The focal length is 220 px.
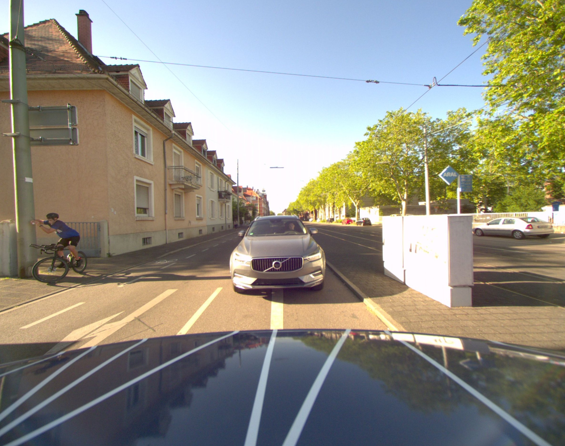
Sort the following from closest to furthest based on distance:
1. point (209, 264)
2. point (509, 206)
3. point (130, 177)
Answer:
point (209, 264) < point (130, 177) < point (509, 206)

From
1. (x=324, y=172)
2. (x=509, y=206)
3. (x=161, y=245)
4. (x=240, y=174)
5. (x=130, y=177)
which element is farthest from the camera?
(x=324, y=172)

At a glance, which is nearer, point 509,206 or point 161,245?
point 161,245

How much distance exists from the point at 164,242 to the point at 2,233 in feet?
26.3

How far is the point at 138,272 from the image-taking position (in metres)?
7.33

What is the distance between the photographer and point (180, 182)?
14.1m

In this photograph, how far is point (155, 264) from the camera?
885 centimetres

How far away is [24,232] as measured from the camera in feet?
18.4

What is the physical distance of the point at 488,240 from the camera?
14044 millimetres

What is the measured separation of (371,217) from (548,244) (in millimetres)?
35959

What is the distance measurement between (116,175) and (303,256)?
10.1m

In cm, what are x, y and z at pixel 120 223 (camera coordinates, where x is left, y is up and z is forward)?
(753, -2, 978)

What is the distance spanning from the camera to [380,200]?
6921cm

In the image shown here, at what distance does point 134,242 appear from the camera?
34.9ft

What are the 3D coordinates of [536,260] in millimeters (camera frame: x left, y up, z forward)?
(-8308, -1212, 7393)

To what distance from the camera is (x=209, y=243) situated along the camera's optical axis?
1576 cm

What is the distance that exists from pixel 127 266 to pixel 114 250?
6.09 ft

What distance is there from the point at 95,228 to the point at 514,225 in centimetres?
2350

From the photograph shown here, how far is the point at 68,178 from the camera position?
8.86m

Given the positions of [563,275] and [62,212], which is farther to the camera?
[62,212]

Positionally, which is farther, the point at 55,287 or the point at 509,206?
the point at 509,206

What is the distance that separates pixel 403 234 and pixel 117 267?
9443mm

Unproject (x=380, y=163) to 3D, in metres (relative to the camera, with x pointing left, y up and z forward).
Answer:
(-11.16, 6.81, 25.24)
